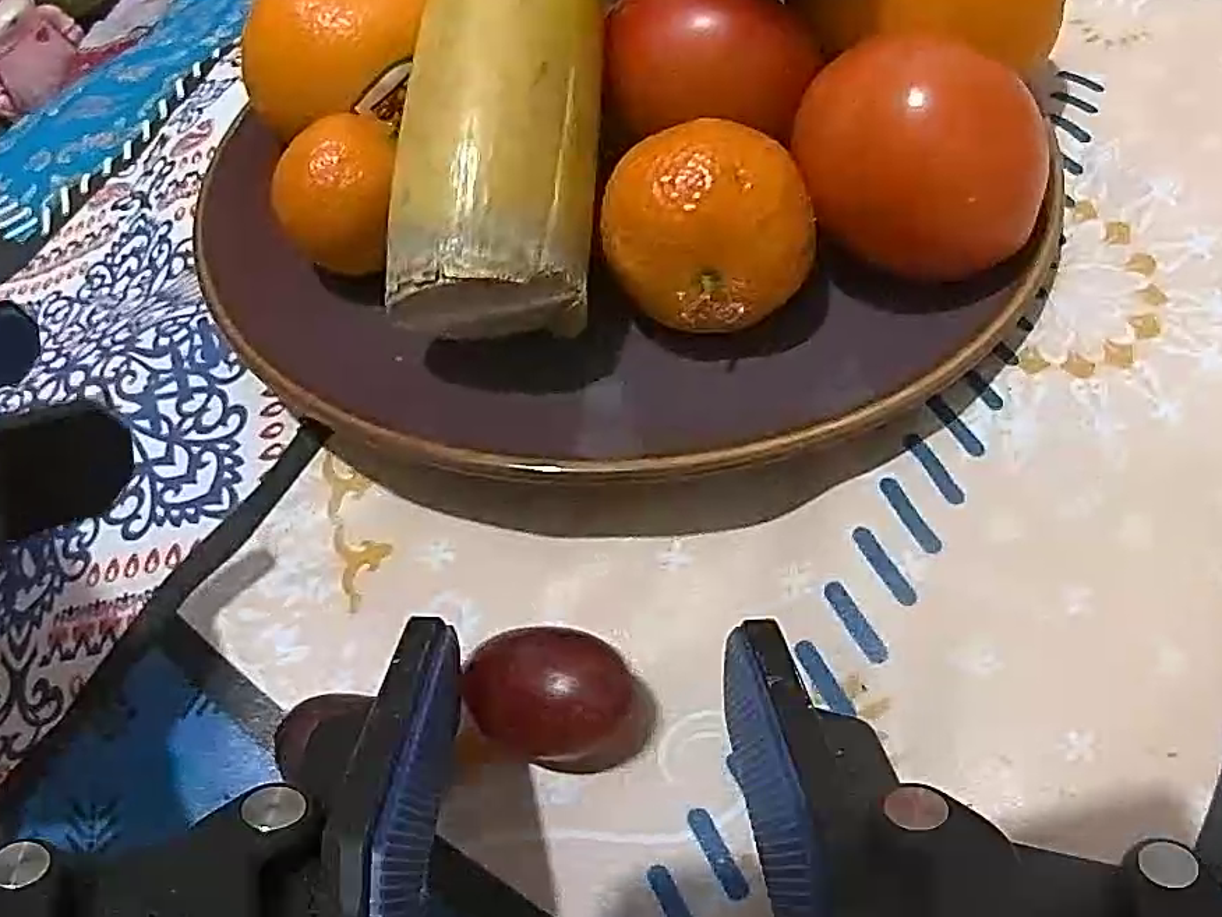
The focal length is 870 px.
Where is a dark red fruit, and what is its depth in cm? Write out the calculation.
Location: (551, 697)
Edges: (525, 755), (576, 629)
Apparent size = sqrt((576 - 525)^2 + (755 - 629)^2) = 136 px
True size: about 1.9 cm
Depth = focal length * true size / apparent size = 870 * 1.9 / 136 = 12.2 cm
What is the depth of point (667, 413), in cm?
14.1
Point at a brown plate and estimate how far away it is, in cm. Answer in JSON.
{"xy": [611, 408], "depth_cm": 14.5}
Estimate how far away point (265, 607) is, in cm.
14.5
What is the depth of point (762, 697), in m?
0.097
